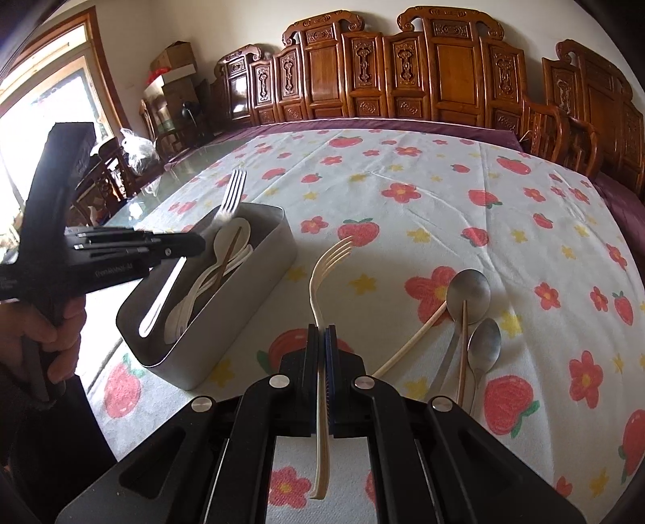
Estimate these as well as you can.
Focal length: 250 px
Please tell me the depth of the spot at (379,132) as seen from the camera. About 542 mm.
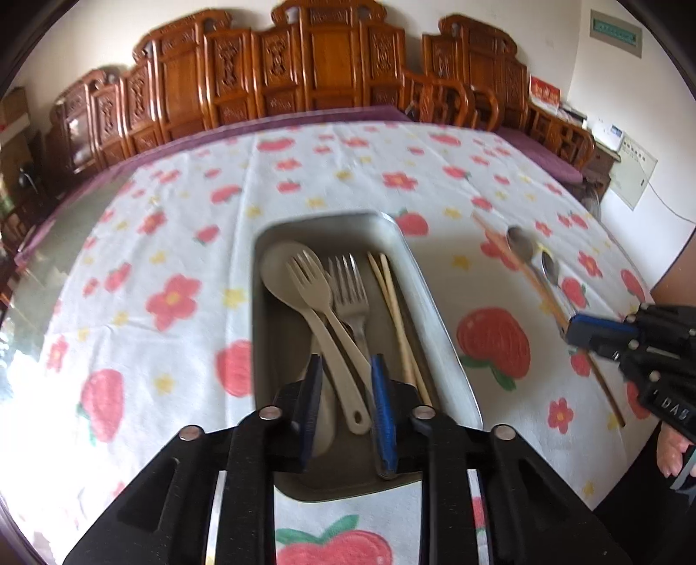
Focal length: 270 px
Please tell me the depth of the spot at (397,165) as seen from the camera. About 405 mm.
